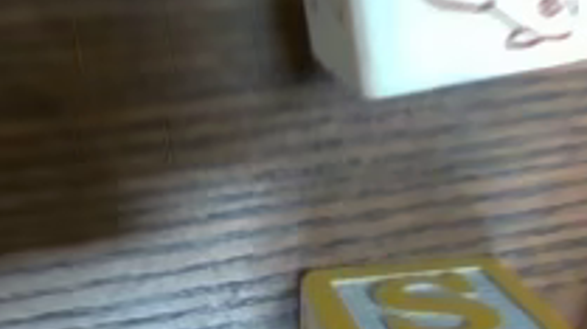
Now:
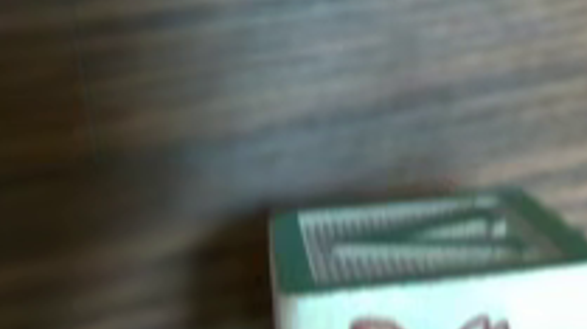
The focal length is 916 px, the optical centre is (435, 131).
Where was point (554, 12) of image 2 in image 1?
out of view
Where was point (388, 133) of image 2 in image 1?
out of view
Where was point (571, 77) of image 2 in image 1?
out of view
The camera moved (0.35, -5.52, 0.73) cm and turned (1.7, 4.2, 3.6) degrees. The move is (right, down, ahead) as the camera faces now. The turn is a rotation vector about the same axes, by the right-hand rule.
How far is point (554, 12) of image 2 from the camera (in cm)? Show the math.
In image 1: out of view, so can't triangulate
Depth ≈ 11.9 cm
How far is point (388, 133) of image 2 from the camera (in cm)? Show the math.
In image 1: out of view, so can't triangulate
Depth ≈ 11.4 cm
